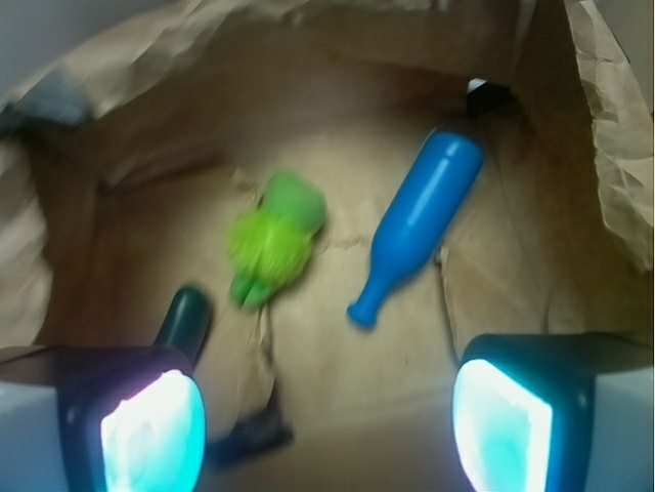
In this picture, how far from the camera is point (319, 132) (mm)? Answer in JSON.
Answer:
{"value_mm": 220}
Give me the range from the camera to point (442, 144). (Unit: mm) Answer in JSON.
Answer:
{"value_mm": 175}
Estimate the true distance between the fuzzy yellow-green plush toy located at (271, 242) and point (511, 145). (Unit: mm) Answer in JSON.
Answer:
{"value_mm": 153}
Report the depth value at the bright blue smooth plastic bottle located at (418, 226). (Unit: mm) Answer in JSON.
Answer:
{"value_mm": 175}
Give me the depth of point (254, 237). (Unit: mm) Answer in JSON.
Answer:
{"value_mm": 173}
How long would a straight line from point (442, 144) to point (254, 237) be (mm)? Answer in JSON.
Answer:
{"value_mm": 110}
is point (511, 145) more distant from the lens than point (618, 325)
Answer in JSON.
Answer:
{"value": true}
